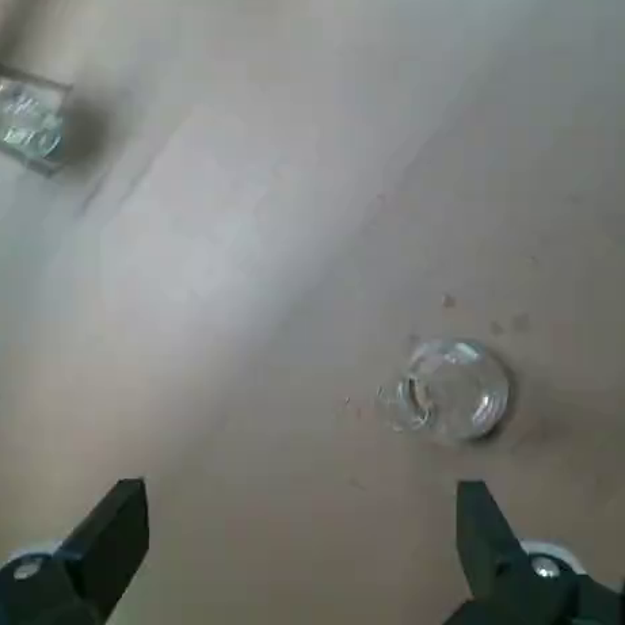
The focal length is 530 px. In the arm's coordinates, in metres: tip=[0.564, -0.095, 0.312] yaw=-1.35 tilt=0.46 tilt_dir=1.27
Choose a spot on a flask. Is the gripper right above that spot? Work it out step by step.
Flask: pixel (449, 388)
Where the gripper would land: (471, 402)
Offset right in the picture ≈ -0.018 m
Offset up in the picture ≈ 0.012 m
Picture right, in the arm's axes = (cos(yaw), sin(yaw)) = (cos(-1.35), sin(-1.35)) = (0.219, -0.976)
Picture up, in the arm's axes = (-sin(yaw), cos(yaw)) = (0.976, 0.219)
Move = offset right × picture right + offset up × picture up = -0.018 × (0.219, -0.976) + 0.012 × (0.976, 0.219) = (0.008, 0.020) m
New position = tip + move = (0.564, -0.095) + (0.008, 0.020) = (0.572, -0.075) m
Length of the move = √(0.008² + 0.020²) = 0.022 m
Lined up (within 0.02 m)? 0.022 ≥ 0.02, so no
